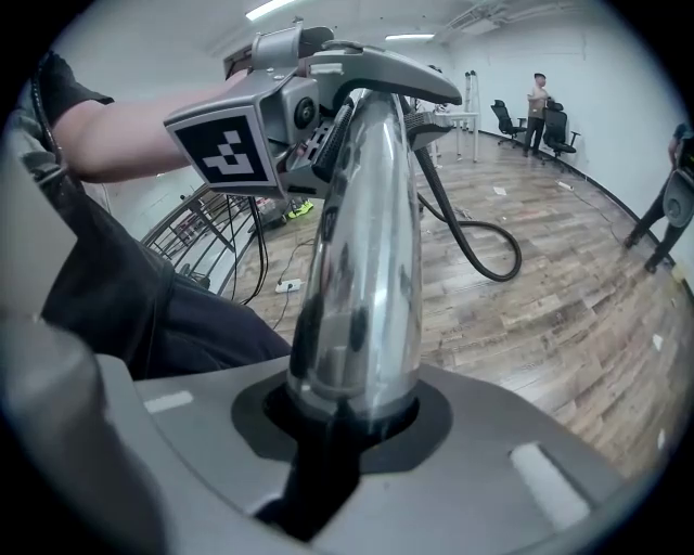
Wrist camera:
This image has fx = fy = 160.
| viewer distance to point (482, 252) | 37.2 inches |
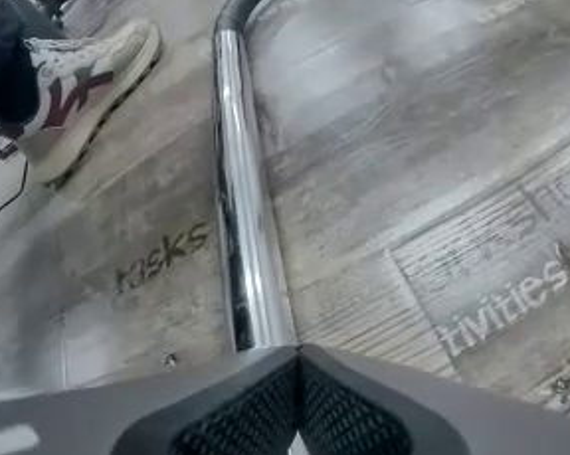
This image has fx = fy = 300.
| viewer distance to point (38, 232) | 14.0 inches |
